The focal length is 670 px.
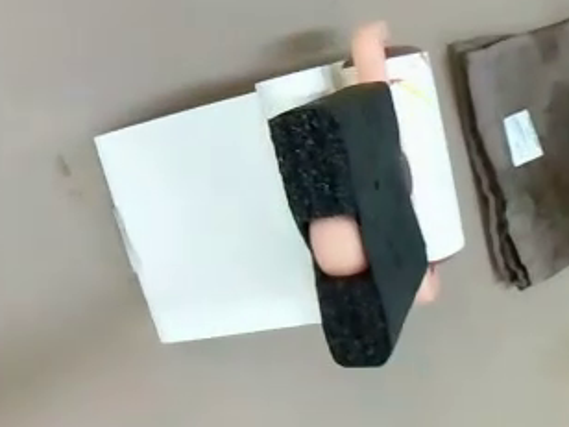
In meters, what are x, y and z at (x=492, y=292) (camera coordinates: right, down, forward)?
(0.134, 0.051, 0.416)

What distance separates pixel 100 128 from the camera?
299 mm

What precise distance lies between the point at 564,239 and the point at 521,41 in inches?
5.36

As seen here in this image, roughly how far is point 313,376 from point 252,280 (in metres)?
0.097

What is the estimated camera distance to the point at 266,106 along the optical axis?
25.1 centimetres

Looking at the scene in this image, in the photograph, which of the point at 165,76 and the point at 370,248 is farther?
the point at 165,76

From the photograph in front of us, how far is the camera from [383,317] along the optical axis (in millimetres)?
197

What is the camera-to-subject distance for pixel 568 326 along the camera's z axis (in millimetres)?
454

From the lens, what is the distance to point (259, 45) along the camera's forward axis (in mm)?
333

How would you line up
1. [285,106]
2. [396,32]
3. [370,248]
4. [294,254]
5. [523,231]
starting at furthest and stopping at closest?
[523,231] > [396,32] > [294,254] > [285,106] > [370,248]

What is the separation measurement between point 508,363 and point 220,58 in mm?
275

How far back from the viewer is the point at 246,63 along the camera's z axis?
33.0 cm

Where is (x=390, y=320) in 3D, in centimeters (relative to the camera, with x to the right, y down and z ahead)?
(3.2, 3.3, 20.2)

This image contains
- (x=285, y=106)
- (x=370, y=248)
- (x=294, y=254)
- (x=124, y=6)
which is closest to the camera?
(x=370, y=248)

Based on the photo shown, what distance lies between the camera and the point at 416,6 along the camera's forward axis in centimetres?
37.7

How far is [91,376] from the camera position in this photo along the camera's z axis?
0.302 metres

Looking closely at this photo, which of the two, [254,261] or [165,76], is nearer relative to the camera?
[254,261]

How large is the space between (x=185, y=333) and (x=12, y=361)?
8.3 cm

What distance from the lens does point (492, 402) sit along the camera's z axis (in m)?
0.423

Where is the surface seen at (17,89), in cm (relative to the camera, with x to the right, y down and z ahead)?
(-11.9, -5.6, 28.0)

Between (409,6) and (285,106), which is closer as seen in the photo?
(285,106)

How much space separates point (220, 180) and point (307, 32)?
112mm

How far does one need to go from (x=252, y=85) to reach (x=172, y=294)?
0.110 metres
